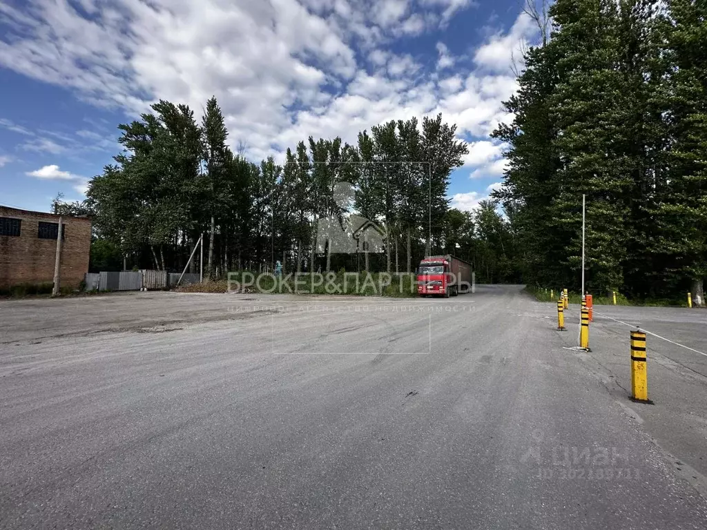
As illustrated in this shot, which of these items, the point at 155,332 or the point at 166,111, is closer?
the point at 155,332

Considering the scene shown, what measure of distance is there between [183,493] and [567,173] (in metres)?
25.7

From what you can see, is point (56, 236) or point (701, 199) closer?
point (701, 199)

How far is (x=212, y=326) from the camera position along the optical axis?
1048 centimetres

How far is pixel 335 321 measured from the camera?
11.6m

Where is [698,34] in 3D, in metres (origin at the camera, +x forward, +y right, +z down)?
(17.16, 17.58, -11.73)

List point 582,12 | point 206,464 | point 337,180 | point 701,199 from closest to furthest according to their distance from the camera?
point 206,464, point 701,199, point 582,12, point 337,180

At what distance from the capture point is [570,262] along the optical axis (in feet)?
66.7

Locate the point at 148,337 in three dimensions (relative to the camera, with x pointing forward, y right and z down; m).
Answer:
(8.58, -5.23, 1.86)

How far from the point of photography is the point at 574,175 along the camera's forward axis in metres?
20.8

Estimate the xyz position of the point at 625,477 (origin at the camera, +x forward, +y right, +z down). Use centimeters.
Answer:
(278, 225, 176)

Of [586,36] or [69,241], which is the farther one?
[69,241]

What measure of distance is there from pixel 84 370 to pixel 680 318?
63.4ft

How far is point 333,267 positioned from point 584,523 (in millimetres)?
50184

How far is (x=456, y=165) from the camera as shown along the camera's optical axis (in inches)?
1302

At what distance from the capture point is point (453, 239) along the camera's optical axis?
213ft

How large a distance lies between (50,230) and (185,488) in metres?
30.7

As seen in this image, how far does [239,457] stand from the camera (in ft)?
9.69

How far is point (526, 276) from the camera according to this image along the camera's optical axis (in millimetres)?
38469

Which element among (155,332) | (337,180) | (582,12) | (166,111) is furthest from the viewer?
(337,180)

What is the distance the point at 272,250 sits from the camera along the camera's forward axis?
1934 inches

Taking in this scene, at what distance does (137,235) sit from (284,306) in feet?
74.0

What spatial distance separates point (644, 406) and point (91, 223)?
34390mm
